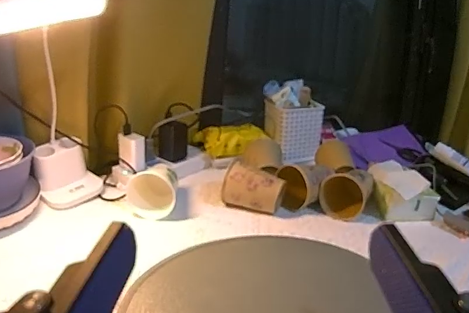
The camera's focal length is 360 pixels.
- estimated 3D distance, the brown paper cup at (x=247, y=189) to the white basket at (x=292, y=128): 0.224 metres.
- estimated depth of the white basket at (x=292, y=128): 0.700 metres.
- the brown paper cup at (x=247, y=189)_width: 0.060 metres.
- the brown paper cup at (x=247, y=189) real-world length: 0.088 metres.
- the brown paper cup at (x=247, y=189) camera range: 0.516 metres.
